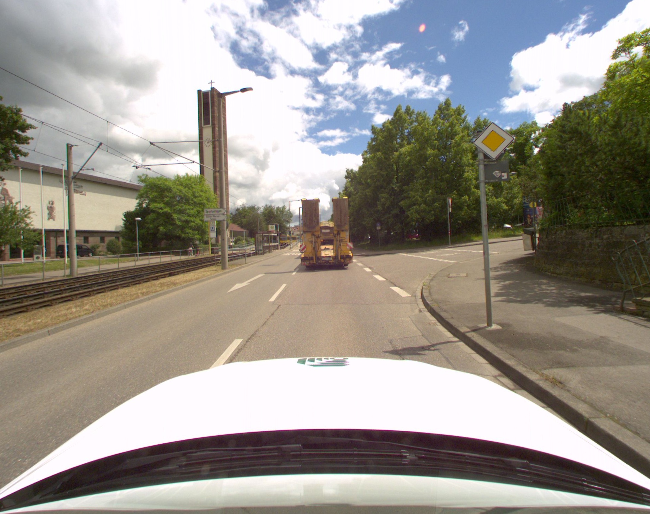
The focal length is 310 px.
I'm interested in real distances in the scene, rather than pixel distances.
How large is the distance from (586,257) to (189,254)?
3785cm

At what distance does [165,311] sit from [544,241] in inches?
430

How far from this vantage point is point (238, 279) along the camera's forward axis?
41.2 feet

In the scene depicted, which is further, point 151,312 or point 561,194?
point 561,194

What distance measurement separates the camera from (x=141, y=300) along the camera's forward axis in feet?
26.0

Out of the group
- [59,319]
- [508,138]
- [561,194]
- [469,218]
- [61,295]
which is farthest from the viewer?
[469,218]

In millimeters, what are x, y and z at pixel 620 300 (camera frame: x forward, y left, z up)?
(5550, -5047, -723)

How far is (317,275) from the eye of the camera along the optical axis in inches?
518

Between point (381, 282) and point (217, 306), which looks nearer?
point (217, 306)

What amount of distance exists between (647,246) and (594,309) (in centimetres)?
248

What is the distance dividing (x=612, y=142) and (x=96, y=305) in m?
11.9

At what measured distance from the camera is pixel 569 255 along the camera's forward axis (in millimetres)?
8382

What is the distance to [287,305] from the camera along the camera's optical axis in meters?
7.39

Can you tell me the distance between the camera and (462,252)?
60.4 ft

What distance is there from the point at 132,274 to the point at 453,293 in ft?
57.7

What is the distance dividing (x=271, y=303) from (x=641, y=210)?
334 inches

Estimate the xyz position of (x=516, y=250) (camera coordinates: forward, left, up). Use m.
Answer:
(15.58, -9.36, 0.36)

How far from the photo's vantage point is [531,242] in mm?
12197

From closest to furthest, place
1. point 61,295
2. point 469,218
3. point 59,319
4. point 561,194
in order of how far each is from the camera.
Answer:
point 59,319 < point 561,194 < point 61,295 < point 469,218

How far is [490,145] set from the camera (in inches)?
187

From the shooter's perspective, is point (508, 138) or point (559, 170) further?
point (559, 170)

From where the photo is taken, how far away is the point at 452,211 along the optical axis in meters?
25.9

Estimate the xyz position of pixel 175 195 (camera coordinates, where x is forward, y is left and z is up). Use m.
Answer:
(38.79, 18.88, 7.65)
